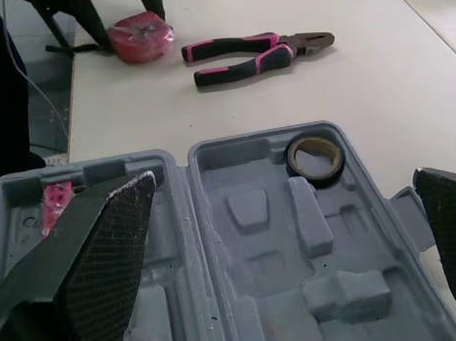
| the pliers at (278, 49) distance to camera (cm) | 36.2 |
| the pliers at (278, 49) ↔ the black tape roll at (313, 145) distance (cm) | 11.8 |
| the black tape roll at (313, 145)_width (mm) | 43 |
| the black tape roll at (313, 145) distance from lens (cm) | 29.3 |
